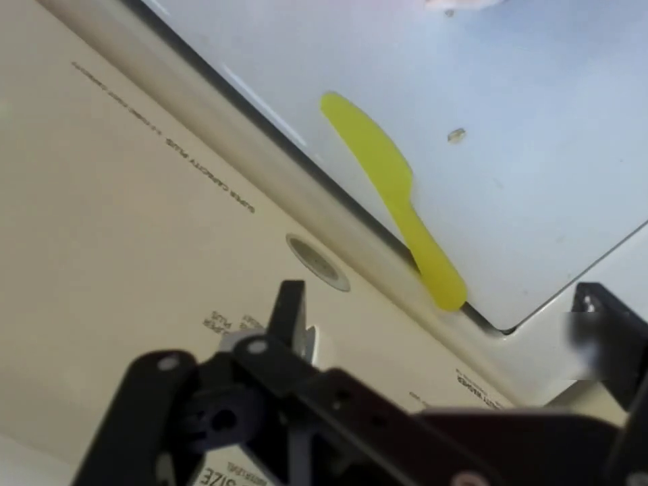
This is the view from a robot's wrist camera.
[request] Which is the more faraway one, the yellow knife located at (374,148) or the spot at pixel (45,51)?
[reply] yellow knife located at (374,148)
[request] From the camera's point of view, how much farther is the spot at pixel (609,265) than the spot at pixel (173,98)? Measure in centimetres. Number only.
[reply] 9.7
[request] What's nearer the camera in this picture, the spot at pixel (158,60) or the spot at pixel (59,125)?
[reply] spot at pixel (59,125)
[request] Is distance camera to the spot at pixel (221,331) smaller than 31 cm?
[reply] Yes
